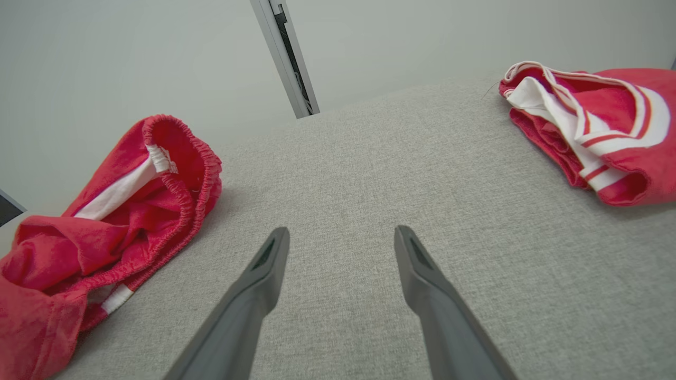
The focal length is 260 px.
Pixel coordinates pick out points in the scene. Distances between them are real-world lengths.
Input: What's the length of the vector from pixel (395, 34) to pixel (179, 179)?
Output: 55.4 centimetres
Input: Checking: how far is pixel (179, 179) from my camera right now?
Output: 20.4 centimetres
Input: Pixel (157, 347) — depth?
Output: 15.4 centimetres
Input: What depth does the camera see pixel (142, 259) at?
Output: 19.8 centimetres
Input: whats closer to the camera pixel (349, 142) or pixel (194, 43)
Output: pixel (349, 142)
